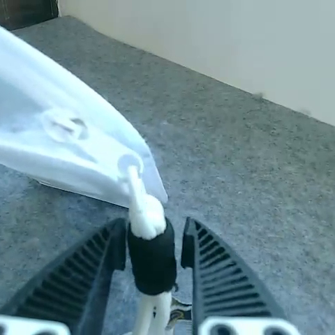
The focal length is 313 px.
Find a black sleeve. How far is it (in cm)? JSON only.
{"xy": [150, 255], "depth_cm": 11.7}
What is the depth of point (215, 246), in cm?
10.8
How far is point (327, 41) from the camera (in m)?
0.36
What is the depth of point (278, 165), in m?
0.34
